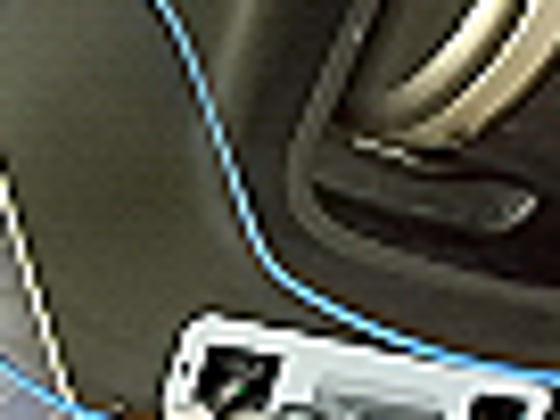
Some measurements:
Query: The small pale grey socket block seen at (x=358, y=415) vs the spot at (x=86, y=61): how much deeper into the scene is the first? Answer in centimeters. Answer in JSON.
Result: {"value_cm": 7.0}
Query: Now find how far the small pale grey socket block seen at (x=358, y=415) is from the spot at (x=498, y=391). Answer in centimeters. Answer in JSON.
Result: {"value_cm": 10.2}
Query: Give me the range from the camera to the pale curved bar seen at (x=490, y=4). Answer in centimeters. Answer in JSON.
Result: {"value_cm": 25.8}
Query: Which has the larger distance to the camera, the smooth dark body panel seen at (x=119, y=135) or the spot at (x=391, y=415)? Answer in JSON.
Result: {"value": "spot at (x=391, y=415)"}
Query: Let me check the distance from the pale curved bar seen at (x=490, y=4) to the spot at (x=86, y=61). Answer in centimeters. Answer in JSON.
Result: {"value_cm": 14.5}
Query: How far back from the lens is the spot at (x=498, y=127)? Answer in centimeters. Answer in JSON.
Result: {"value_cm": 28.2}
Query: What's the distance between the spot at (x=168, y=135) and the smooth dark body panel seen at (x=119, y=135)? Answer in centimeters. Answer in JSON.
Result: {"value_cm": 2.2}
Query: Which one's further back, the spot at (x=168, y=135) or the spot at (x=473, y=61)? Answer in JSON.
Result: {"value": "spot at (x=168, y=135)"}
